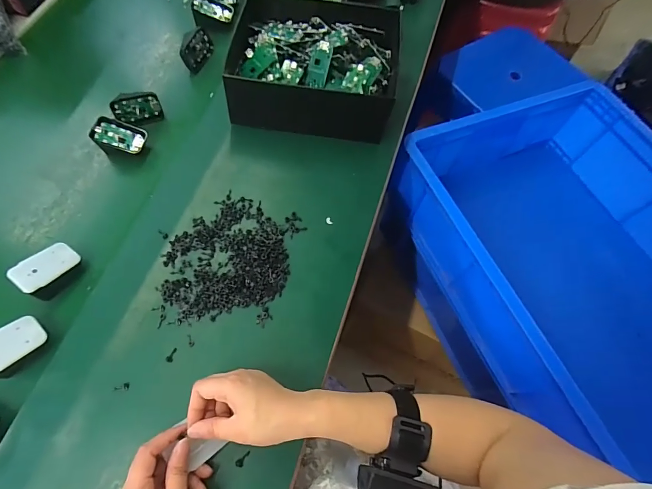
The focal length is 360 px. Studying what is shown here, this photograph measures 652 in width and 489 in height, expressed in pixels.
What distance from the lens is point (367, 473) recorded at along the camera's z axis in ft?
1.084

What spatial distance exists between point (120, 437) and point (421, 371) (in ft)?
2.925

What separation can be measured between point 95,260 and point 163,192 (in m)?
0.128

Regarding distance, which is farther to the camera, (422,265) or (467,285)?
(422,265)

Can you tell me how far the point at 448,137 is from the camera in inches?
25.25

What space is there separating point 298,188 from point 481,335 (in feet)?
1.239

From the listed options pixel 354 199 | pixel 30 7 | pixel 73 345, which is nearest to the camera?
pixel 73 345

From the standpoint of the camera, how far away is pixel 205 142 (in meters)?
0.526

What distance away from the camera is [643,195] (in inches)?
26.25

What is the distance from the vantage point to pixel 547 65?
872 mm

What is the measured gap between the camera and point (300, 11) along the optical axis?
548 millimetres

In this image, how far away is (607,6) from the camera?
1199 millimetres

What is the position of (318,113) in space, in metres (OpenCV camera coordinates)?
(-0.013, -0.188, 0.532)

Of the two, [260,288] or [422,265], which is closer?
[260,288]

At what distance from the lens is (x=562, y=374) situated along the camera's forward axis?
1.495ft

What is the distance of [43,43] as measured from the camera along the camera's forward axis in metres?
0.587

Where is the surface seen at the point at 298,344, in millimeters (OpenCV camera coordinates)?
(-34, 118, 416)

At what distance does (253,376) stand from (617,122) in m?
0.719

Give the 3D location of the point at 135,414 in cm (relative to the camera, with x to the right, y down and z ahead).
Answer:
(-20.9, 18.6, 36.6)

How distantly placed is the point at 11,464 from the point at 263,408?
0.895 ft

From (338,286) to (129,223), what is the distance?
0.292 meters

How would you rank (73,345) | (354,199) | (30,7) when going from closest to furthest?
1. (73,345)
2. (354,199)
3. (30,7)
